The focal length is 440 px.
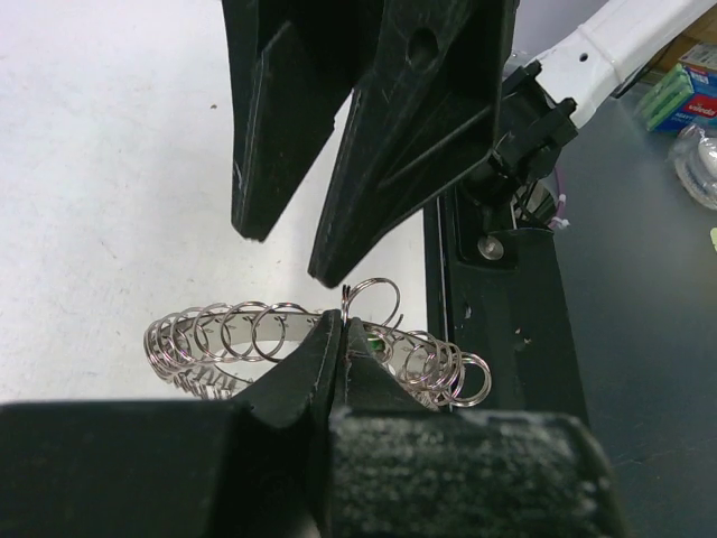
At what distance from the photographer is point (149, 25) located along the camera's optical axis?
1.704 ft

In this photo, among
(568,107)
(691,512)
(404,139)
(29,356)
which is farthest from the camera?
(691,512)

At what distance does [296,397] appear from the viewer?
8.0 centimetres

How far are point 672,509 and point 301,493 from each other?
1.590 feet

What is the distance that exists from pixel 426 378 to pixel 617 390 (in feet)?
1.205

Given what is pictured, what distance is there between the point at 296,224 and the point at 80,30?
1.115ft

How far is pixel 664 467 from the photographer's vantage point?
1.358 ft

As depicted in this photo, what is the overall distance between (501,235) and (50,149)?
464mm

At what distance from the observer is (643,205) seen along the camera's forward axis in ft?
1.895

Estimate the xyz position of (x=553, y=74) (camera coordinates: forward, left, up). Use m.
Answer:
(0.372, -0.169, 0.170)

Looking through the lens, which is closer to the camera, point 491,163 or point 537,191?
point 491,163

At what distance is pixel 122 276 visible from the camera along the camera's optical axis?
1.243 ft

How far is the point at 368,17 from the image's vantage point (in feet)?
0.474

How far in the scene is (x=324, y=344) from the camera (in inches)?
4.39

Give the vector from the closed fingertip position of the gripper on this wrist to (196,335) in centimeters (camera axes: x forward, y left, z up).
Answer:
(2.0, 5.7, -0.7)

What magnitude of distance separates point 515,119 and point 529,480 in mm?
419

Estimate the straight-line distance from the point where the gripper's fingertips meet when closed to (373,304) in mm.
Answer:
275

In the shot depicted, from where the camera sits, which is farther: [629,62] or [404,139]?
[629,62]

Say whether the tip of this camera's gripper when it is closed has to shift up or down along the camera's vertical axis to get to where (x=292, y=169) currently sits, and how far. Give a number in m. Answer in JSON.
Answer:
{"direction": "up", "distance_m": 0.056}

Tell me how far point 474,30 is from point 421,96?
32 mm

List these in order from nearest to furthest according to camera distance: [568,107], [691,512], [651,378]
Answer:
1. [568,107]
2. [691,512]
3. [651,378]

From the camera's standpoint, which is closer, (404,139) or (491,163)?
(404,139)

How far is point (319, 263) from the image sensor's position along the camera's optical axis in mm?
147

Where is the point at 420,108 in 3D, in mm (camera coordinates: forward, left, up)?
(123, -18, 46)

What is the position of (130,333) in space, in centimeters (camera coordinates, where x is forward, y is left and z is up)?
(35.9, 18.5, -4.9)

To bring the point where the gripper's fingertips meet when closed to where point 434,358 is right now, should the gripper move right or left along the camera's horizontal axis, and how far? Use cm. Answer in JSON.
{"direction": "right", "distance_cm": 3.5}

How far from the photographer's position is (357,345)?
0.112 meters
